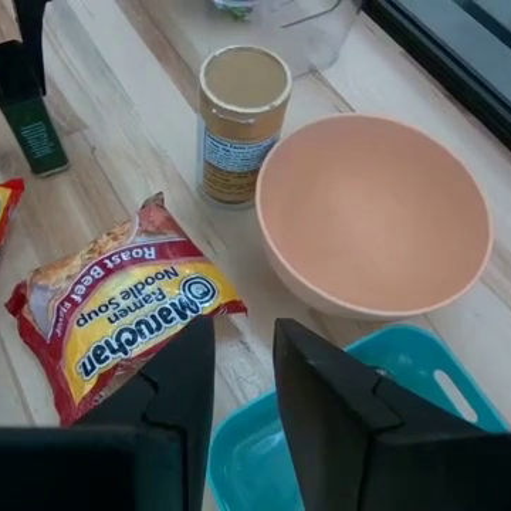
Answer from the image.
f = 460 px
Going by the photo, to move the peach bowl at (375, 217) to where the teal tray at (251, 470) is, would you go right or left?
left
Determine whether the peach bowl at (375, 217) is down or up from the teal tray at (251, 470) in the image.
up
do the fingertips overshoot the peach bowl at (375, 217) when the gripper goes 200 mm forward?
No
